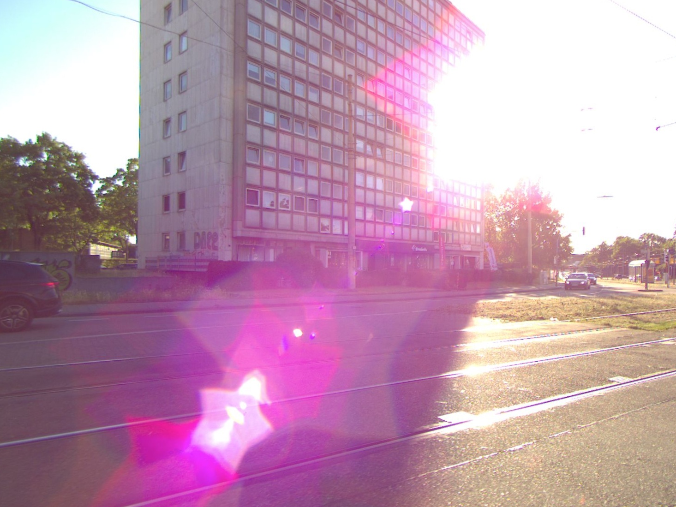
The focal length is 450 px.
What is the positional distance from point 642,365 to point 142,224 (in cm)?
3983

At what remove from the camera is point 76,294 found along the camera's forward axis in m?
11.9

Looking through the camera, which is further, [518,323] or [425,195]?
[425,195]

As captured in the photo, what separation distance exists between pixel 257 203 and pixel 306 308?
18.9 meters

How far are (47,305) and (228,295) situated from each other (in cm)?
847

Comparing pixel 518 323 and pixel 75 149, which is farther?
pixel 75 149

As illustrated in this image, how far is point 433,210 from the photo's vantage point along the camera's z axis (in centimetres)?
5498

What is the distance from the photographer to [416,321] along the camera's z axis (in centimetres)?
1175

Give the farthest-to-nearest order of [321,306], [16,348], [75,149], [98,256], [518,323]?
[75,149] → [98,256] → [321,306] → [518,323] → [16,348]

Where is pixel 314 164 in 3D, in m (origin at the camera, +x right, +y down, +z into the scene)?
(-1.87, -7.07, 37.84)

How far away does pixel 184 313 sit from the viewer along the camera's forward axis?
1448 centimetres

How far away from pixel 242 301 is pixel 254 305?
89cm

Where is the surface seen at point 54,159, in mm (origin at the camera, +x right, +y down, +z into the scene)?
(-24101, -7672, 40446)

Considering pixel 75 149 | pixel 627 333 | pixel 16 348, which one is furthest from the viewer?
pixel 75 149

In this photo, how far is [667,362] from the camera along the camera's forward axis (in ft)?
21.5

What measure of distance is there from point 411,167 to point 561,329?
3913cm

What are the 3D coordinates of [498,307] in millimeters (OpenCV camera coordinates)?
(5479, 1753, 15202)

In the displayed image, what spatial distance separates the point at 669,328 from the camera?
10.1m

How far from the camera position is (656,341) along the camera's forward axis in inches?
326

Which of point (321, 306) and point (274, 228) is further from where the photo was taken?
point (274, 228)

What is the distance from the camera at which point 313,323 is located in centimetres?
1169

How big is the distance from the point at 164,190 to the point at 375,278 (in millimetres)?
18604

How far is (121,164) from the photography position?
47.8m
